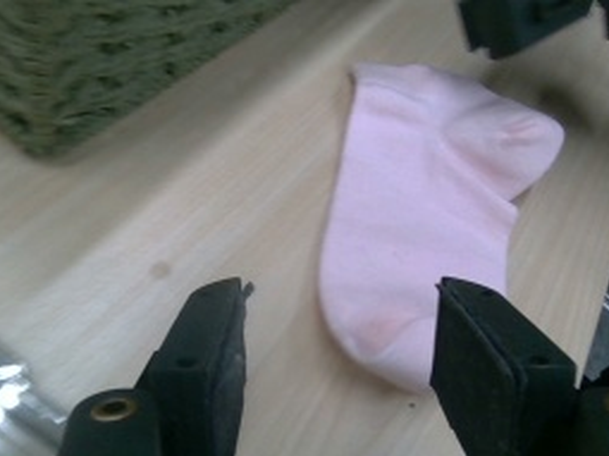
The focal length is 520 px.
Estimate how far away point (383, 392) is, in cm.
17.1
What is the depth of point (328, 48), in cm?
23.5
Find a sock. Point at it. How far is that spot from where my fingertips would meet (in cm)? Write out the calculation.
Where the fingertips would meet: pixel (339, 316), depth ≈ 11.2 cm
Sock: pixel (419, 216), depth ≈ 21.0 cm
Ahead = object depth − fingertip depth = 21.0 − 11.2 = 9.8 cm
Right of the fingertips ≈ 4.2 cm
Down from the fingertips ≈ -3.5 cm
Total distance = √(ahead² + right² + down²) = √(9.8² + 4.2² + (-3.5)²) = 11.2 cm
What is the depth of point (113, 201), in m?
0.163
